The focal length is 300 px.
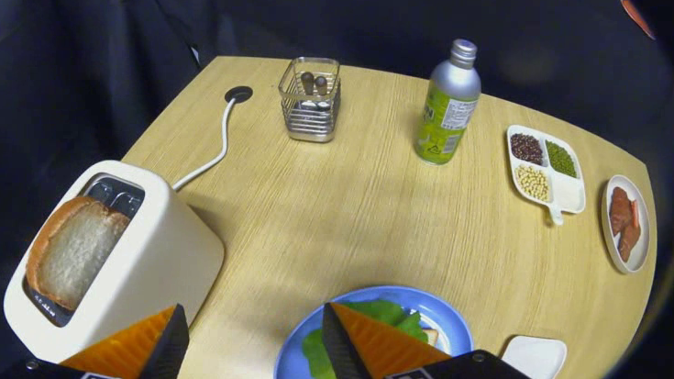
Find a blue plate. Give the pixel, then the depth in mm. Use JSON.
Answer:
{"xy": [448, 321], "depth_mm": 278}

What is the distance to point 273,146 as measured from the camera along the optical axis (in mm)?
452

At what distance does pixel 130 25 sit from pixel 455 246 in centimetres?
94.8

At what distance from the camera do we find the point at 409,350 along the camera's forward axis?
98mm

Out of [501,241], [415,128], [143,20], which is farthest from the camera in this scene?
[143,20]

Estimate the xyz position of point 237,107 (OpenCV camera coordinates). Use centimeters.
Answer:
(-17.5, -17.3, 50.9)

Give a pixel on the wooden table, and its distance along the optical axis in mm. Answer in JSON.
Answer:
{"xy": [358, 213], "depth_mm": 385}

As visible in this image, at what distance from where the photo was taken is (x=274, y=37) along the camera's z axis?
72.8 centimetres

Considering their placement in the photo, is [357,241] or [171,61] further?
[171,61]

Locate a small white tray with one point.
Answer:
(535, 357)

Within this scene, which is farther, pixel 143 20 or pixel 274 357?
pixel 143 20

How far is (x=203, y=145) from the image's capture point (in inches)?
18.08

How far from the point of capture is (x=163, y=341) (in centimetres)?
9.0

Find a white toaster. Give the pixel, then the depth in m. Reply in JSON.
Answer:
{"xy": [145, 258], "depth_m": 0.186}

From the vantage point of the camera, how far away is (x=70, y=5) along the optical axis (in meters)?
0.385

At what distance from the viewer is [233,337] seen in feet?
0.941

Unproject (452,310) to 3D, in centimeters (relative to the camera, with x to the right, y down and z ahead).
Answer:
(12.9, 14.0, 27.6)

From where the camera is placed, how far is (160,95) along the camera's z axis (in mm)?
802

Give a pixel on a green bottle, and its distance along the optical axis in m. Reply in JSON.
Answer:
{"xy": [447, 107], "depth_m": 0.335}

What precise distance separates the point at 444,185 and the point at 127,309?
0.401 meters

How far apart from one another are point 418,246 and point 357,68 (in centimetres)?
42.0

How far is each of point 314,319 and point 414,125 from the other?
36.1 centimetres

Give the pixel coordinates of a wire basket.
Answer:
(310, 99)
